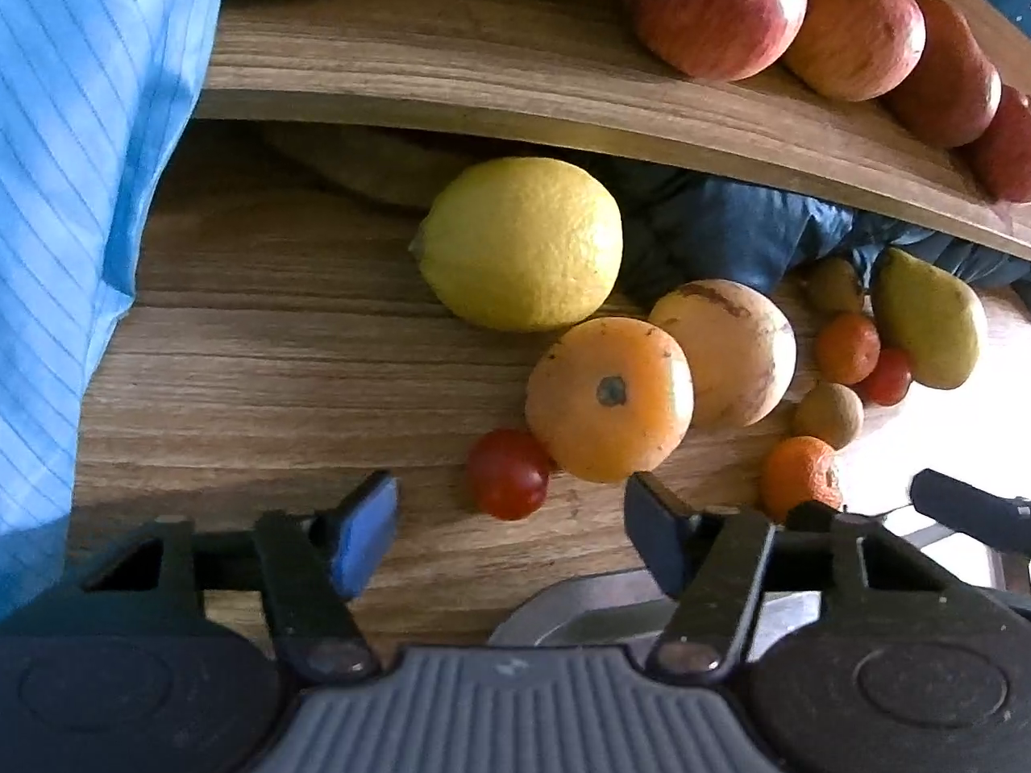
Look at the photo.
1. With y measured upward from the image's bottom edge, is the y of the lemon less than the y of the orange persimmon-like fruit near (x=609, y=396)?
No
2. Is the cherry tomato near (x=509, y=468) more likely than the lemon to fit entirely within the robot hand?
Yes
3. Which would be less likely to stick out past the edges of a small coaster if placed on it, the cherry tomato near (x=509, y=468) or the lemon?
The cherry tomato
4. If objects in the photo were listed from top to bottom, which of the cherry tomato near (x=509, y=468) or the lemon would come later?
The cherry tomato
